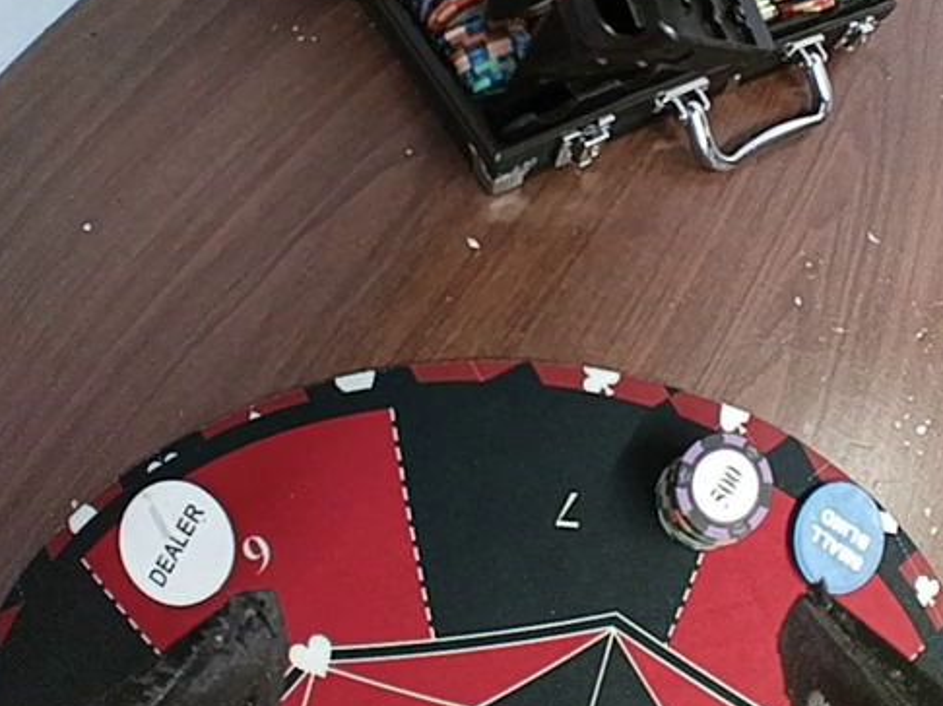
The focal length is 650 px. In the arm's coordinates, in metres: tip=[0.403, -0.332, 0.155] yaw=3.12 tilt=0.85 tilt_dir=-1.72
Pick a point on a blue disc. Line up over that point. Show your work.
Blue disc: pixel (839, 532)
Going straight down, the gripper lands at: (483, 594)
Gap right in the picture ≈ 0.149 m
Gap up in the picture ≈ 0.017 m
Picture right, in the arm's axes = (cos(yaw), sin(yaw)) = (cos(3.12), sin(3.12)) = (-1.000, 0.022)
Picture up, in the arm's axes = (-sin(yaw), cos(yaw)) = (-0.022, -1.000)
Move = gap right * picture right + gap up * picture up = 0.149 * (-1.000, 0.022) + 0.017 * (-0.022, -1.000) = (-0.149, -0.014) m
Goal = tip + move = (0.403, -0.332) + (-0.149, -0.014) = (0.254, -0.346) m
Length of the move = sqrt((-0.149)^2 + (-0.014)^2) = 0.150 m
Lined up already (within 0.02 m)? 0.150 >= 0.02, so no
